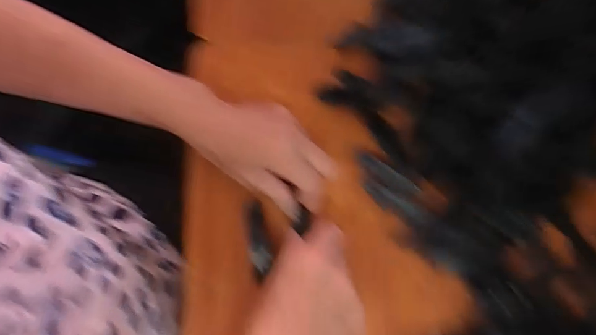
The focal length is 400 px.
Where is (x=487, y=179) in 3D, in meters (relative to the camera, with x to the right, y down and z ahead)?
(0.174, 0.011, 0.371)

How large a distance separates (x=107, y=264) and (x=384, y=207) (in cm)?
24.7

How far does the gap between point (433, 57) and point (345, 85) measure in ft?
0.296

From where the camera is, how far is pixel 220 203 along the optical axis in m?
0.383

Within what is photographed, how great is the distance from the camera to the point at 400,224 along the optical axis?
0.386 meters

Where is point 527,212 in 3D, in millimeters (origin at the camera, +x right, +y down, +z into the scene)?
(214, 42, 377)

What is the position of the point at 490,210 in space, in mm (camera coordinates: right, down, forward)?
(178, 40, 375)

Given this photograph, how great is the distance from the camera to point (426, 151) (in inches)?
15.07

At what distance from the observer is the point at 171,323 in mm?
387

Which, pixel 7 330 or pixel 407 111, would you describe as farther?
pixel 407 111

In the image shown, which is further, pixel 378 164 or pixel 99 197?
pixel 99 197

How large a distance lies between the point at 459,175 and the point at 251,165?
7.60 inches

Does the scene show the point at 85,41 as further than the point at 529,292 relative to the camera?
No

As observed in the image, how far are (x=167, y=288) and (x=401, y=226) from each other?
23.8 centimetres

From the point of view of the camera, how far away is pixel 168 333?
0.378 metres

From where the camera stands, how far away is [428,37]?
40.1 centimetres

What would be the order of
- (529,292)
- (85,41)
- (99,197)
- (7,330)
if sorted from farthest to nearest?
(99,197), (529,292), (85,41), (7,330)

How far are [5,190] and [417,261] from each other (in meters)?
0.330

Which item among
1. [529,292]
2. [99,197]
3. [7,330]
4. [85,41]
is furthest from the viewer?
[99,197]

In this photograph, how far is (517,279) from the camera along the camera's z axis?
0.368m

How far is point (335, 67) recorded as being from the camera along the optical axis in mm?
397

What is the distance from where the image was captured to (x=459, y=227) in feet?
1.240

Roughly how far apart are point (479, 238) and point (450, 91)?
0.461 feet
